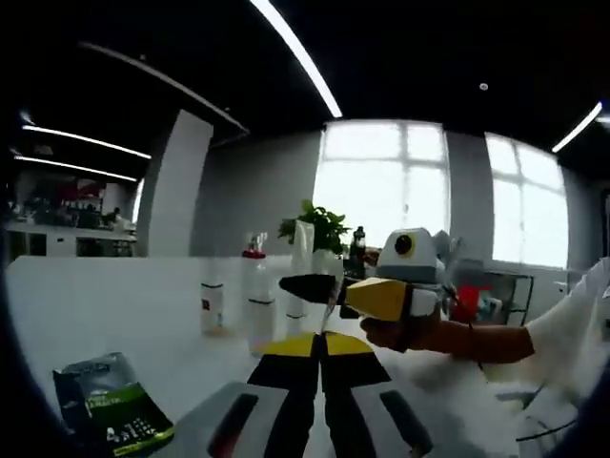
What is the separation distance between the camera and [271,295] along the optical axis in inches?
9.33

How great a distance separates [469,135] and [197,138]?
3.744 metres

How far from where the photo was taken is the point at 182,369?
158 mm

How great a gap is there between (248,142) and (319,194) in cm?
166.3

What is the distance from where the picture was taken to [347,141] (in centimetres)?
242.8

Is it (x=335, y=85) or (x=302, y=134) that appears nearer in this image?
(x=335, y=85)

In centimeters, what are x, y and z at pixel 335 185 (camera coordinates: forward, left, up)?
(245.2, -24.8, 68.7)

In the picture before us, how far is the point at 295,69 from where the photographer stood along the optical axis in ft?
5.570

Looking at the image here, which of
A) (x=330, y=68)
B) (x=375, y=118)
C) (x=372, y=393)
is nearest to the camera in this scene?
(x=372, y=393)

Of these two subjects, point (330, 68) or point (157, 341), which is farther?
point (330, 68)

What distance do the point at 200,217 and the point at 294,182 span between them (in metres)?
1.988

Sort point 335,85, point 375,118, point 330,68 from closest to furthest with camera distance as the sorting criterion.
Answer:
point 330,68, point 335,85, point 375,118

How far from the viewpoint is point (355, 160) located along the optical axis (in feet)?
7.810

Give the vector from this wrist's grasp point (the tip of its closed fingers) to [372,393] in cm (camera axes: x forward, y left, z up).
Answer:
(-7.1, -2.2, -0.2)

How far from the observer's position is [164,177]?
1930 mm

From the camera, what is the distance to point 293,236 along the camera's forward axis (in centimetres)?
105.1

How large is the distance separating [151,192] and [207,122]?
1331 mm

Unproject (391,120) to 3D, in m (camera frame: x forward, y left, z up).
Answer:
(2.219, -1.018, 1.605)

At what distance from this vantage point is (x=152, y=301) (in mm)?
307

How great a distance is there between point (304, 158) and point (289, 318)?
2578mm

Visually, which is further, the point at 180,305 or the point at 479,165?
the point at 479,165

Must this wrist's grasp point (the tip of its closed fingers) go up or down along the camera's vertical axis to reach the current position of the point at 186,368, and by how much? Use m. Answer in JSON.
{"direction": "down", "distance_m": 0.097}

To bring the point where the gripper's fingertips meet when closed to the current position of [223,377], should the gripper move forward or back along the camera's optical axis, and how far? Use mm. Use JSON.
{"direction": "forward", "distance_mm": 46}

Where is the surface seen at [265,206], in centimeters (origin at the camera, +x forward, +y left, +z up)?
(274.2, 69.7, 47.6)

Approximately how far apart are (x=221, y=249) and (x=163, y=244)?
1064 millimetres

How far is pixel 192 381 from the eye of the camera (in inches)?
5.73

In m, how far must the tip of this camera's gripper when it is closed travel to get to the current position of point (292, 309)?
0.209
